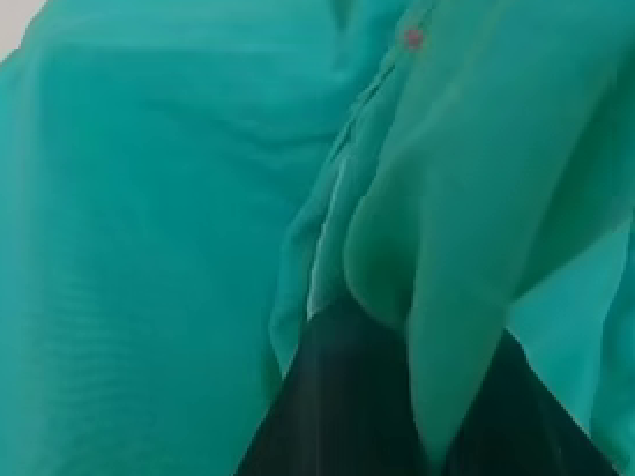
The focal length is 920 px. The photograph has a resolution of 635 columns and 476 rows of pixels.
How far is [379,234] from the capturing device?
76mm

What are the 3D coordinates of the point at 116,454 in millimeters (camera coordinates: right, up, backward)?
(-22, -23, -99)

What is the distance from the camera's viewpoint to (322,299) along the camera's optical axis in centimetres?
8.7

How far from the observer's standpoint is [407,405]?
6.7 cm

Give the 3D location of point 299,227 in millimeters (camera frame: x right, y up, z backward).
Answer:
(-2, 1, -108)

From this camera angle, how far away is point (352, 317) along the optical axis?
2.83 inches

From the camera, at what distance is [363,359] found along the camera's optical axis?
0.069m

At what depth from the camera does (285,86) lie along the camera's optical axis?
0.113m

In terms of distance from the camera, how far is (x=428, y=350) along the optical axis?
6.9cm

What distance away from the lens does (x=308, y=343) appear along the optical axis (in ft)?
0.232

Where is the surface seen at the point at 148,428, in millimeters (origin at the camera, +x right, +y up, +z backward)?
(-18, -21, -100)

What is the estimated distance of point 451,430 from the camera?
0.067m
